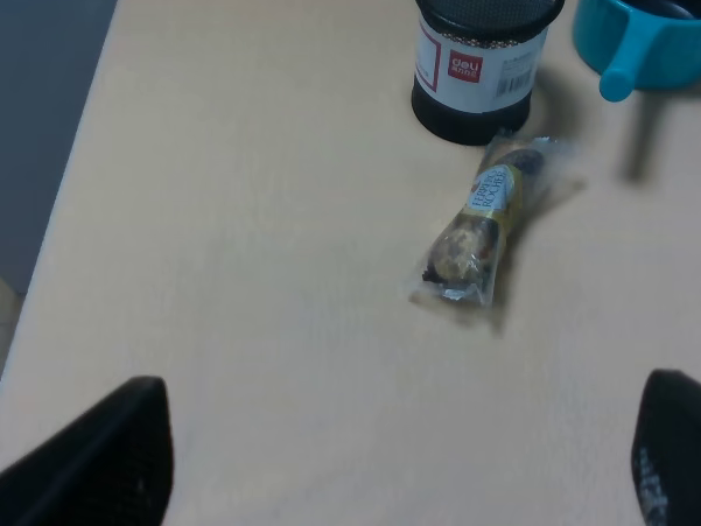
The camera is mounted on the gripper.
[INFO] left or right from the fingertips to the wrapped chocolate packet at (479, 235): Right.
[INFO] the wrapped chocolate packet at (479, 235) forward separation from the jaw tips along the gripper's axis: 25.9 cm.
